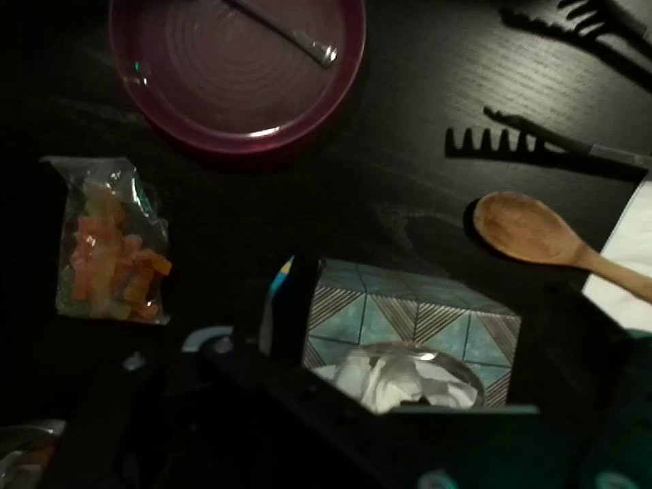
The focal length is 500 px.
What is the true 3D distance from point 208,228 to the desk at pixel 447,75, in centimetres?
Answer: About 22cm
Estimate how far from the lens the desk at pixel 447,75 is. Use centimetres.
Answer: About 38cm
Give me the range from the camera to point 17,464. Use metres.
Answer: About 0.36m
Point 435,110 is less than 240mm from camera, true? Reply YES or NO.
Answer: NO
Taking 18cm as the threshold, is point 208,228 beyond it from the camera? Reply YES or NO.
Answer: YES
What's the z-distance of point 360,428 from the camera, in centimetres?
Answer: About 8cm
